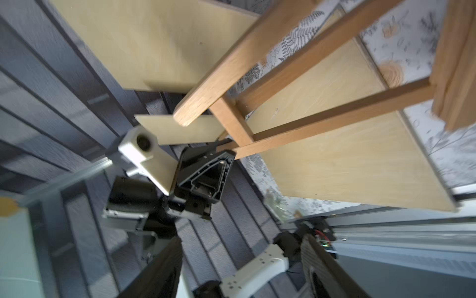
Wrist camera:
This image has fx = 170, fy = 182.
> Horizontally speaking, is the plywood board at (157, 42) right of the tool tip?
No
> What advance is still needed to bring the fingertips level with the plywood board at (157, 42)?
The plywood board at (157, 42) is 32.1 centimetres ahead.
